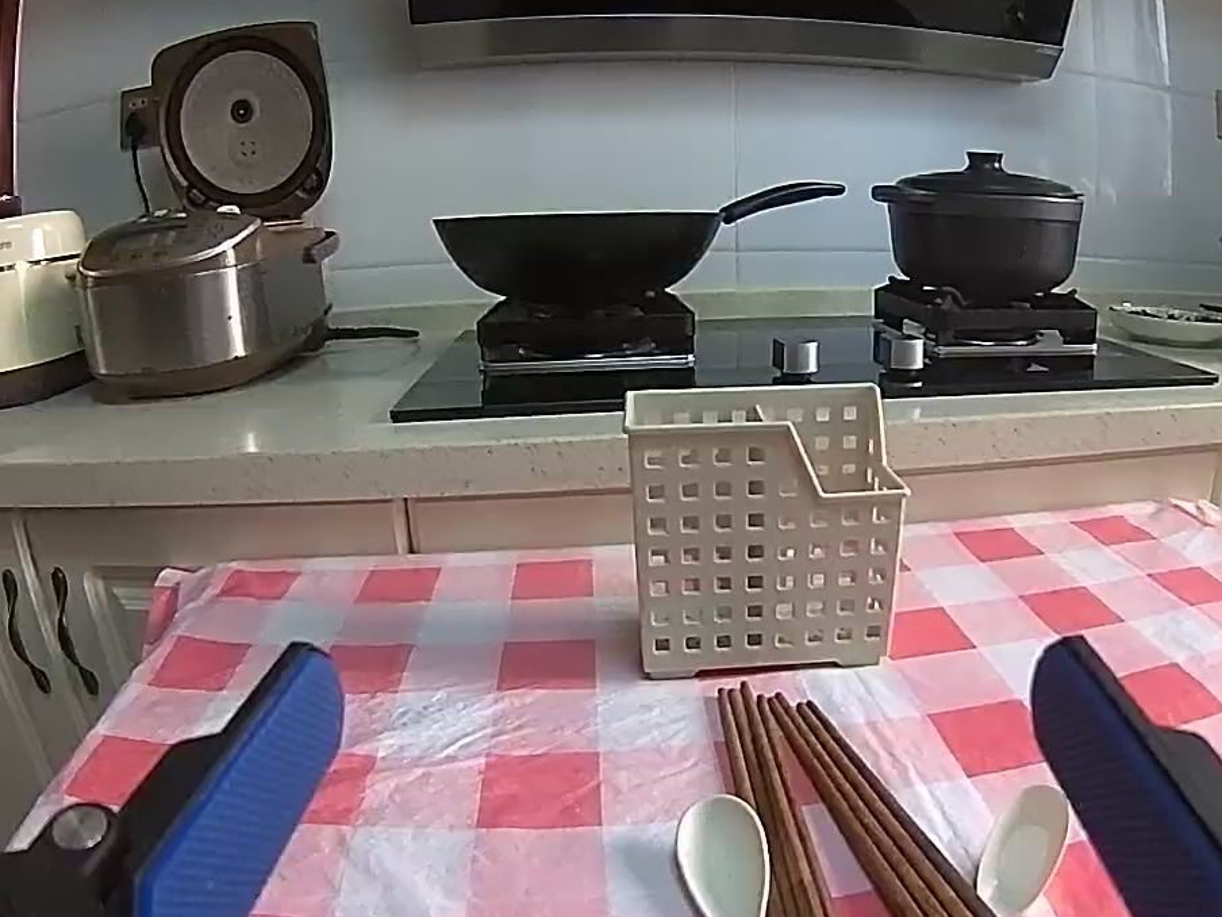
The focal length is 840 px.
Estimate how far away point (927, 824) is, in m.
0.325
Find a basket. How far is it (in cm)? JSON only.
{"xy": [771, 498], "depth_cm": 42.9}
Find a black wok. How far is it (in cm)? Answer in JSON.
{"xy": [621, 254], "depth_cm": 78.5}
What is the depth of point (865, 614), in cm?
45.1
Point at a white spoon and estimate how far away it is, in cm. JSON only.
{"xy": [718, 835], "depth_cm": 31.1}
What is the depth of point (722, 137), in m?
1.144
